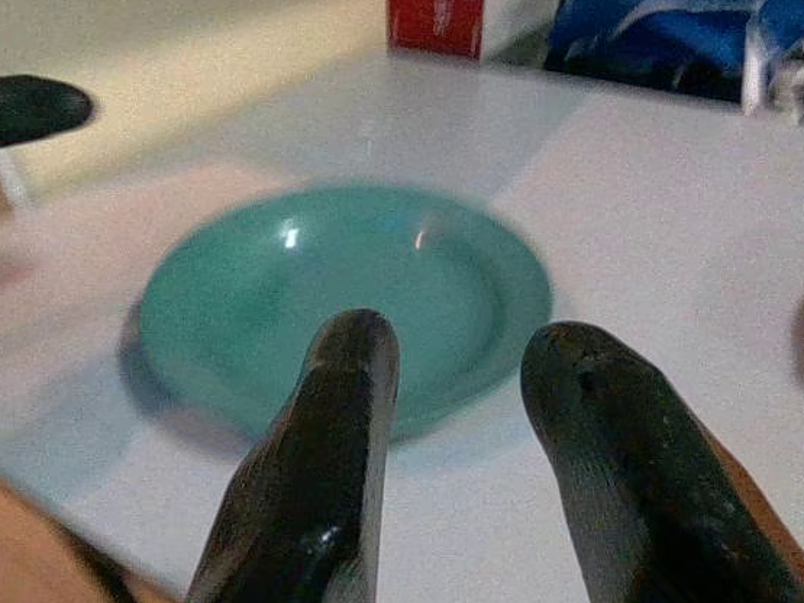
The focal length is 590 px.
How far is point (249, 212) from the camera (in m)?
0.369
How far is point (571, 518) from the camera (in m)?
0.084
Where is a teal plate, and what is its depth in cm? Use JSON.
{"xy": [238, 302], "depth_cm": 33.1}
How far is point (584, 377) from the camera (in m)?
0.077
